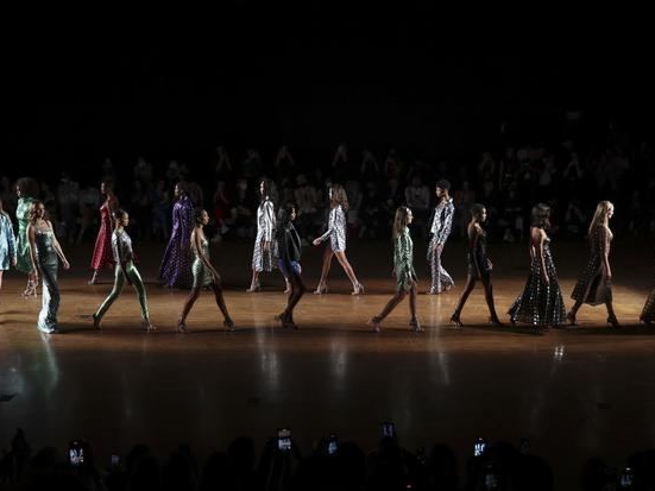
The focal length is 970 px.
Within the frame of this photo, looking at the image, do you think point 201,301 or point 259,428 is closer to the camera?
point 259,428

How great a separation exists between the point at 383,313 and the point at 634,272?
701 centimetres

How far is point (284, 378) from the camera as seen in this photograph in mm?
10076

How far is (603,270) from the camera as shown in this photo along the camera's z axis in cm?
1243

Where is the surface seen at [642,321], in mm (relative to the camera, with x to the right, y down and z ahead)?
(4180, 1010, 12769)

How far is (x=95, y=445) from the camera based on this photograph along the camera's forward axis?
8.12m

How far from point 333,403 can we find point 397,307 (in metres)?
4.82

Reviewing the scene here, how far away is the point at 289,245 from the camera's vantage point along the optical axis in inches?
484

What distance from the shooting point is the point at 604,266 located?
40.7ft

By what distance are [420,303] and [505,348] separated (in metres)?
3.03

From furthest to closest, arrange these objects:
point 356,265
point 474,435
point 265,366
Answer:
point 356,265
point 265,366
point 474,435

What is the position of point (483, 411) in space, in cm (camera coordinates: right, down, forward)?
(145, 155, 900)

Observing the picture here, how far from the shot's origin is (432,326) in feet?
41.7

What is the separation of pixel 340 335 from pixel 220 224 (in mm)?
9763

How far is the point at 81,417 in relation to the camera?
8.80 m

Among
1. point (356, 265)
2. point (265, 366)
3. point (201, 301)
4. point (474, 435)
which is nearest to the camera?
point (474, 435)

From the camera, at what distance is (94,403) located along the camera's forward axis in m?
9.20

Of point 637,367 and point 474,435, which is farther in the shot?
point 637,367

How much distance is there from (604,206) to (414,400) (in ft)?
14.4

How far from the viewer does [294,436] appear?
27.3 feet

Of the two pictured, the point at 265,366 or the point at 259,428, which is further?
the point at 265,366

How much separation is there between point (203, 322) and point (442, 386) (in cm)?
417

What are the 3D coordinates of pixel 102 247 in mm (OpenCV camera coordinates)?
(-3583, 38, 15437)
